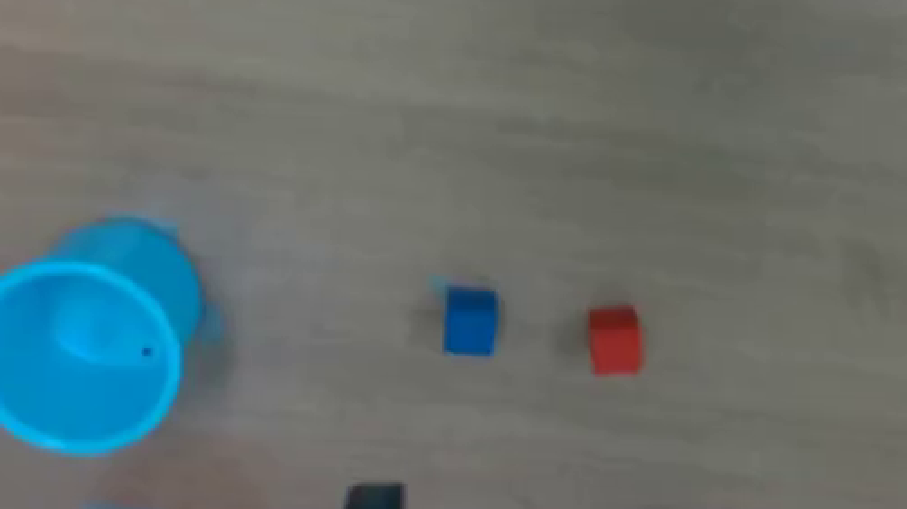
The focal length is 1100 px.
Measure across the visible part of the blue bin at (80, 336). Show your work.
Actual span ≈ 9.6 cm
Edges: (40, 258), (148, 431)
Span in pixels = √((148 − 40)² + (431 − 258)²) = 204 px
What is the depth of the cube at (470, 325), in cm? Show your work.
Actual span ≈ 3.4 cm
Edges: (469, 353), (473, 289)
Span in pixels = √((473 − 469)² + (353 − 289)²) = 64 px
Distance from the camera = focal length × actual span ÷ span in pixels = 1100 × 3.4 ÷ 64 = 58.4 cm
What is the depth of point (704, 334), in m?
0.593
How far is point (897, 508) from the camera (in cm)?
62.4
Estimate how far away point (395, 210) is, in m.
0.571
